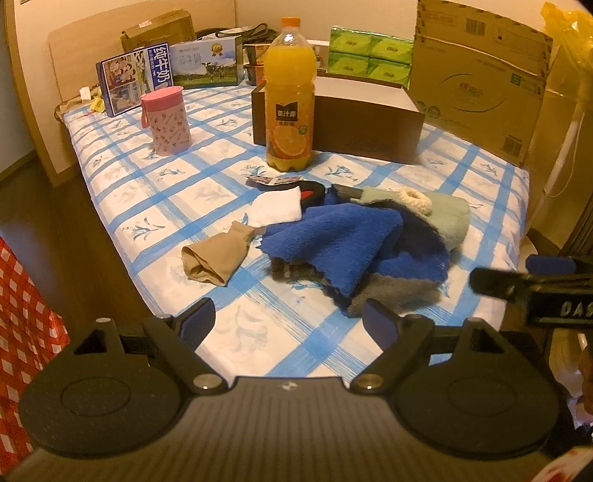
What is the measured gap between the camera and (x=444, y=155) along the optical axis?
56.8cm

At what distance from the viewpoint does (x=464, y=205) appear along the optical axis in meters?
0.32

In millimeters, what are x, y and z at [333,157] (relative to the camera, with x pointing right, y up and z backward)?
(87, 154, -526)

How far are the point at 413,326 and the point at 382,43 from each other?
0.87m

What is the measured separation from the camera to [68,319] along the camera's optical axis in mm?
802

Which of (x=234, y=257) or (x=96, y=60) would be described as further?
(x=96, y=60)

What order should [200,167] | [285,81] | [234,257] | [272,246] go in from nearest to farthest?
[272,246], [234,257], [285,81], [200,167]

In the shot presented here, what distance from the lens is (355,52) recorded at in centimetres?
70.4

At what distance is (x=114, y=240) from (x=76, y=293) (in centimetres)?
83.6

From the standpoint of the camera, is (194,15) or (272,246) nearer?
(272,246)

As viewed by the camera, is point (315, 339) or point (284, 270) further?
point (284, 270)

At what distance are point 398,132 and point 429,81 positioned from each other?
350 mm

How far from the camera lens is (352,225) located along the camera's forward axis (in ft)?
0.91

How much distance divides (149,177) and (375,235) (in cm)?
43.0

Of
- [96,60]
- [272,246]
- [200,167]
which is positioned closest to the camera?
[272,246]

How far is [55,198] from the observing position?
133.2cm

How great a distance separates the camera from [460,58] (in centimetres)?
52.3

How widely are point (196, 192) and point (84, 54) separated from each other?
149.5 cm

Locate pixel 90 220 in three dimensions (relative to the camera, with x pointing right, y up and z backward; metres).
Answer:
(-1.058, 0.078, -1.193)

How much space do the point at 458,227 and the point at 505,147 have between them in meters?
0.53

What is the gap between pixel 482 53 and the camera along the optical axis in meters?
0.47

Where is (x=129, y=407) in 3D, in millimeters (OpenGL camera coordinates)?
(-34, -37, -43)

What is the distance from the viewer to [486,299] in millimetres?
281
